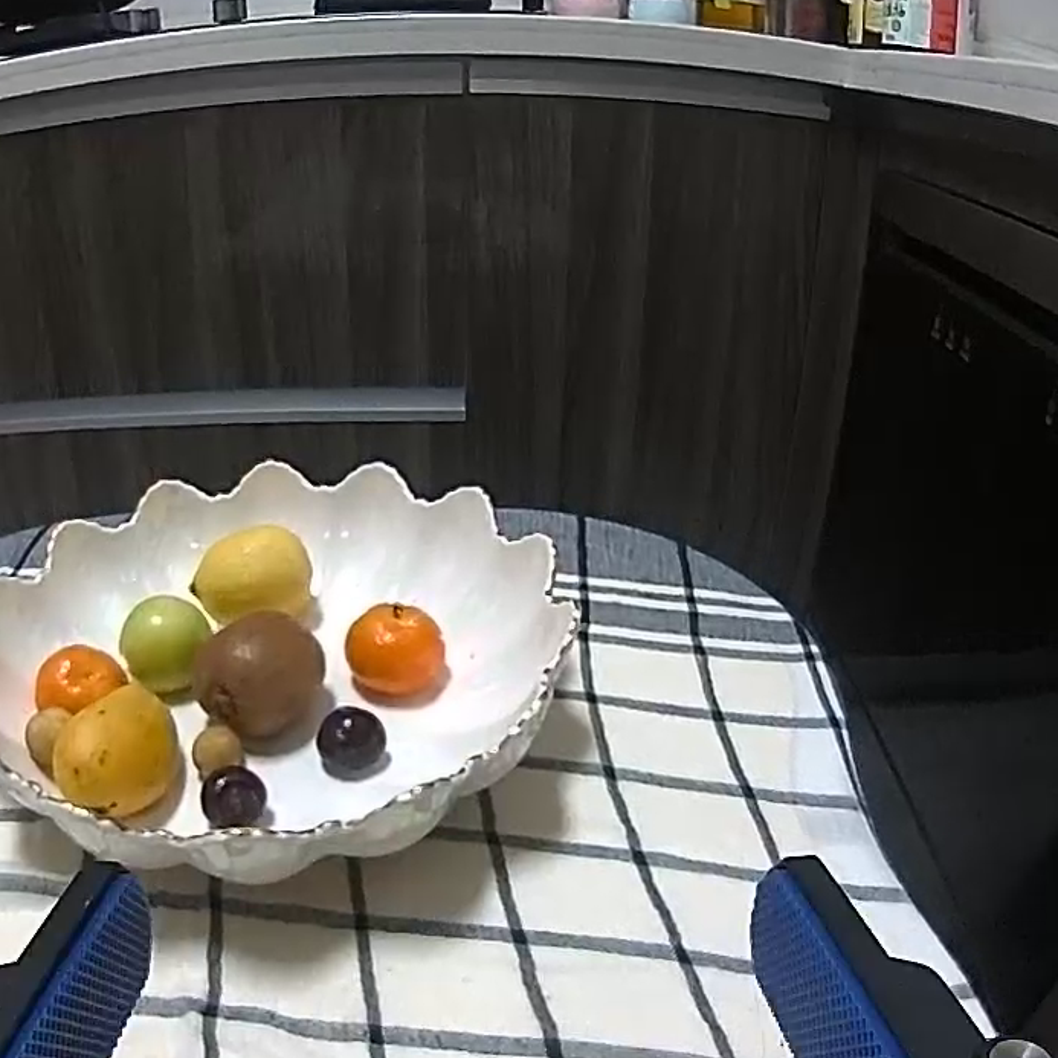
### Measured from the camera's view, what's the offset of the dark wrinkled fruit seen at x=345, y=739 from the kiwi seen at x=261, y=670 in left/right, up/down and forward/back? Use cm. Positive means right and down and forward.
(3.7, 3.0, -0.1)

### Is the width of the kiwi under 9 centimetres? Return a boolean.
true

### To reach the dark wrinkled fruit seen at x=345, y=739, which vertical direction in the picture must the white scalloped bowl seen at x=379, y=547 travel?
down

